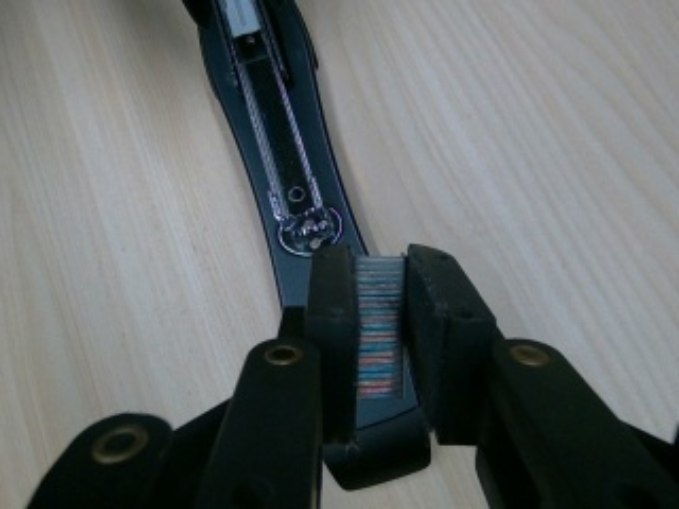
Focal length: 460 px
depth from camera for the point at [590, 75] approximately 221 mm
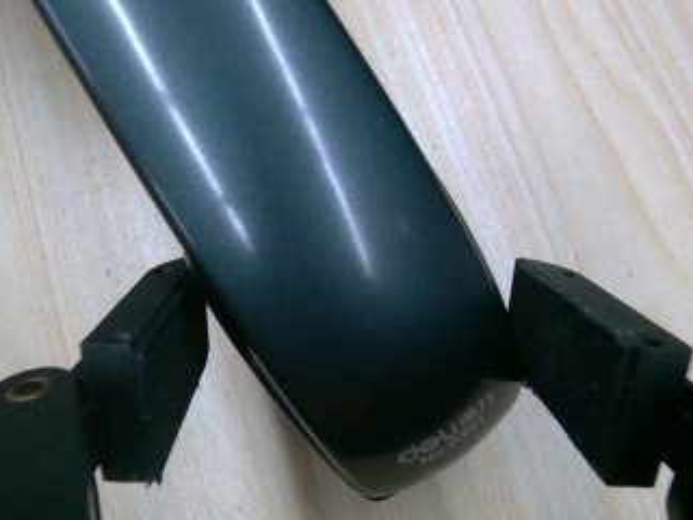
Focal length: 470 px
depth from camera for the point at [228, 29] approximately 70 mm
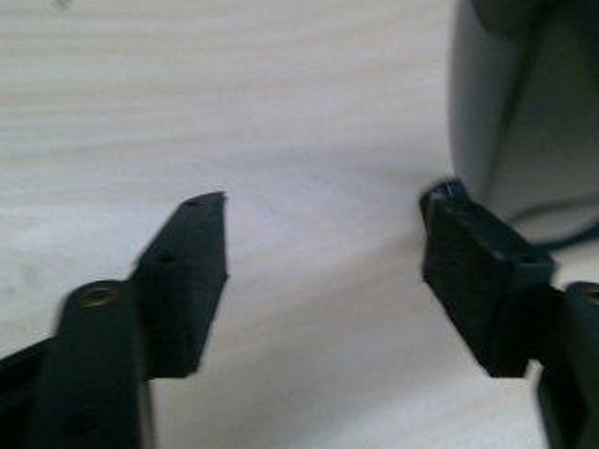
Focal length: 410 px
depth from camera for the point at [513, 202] approximately 104 mm
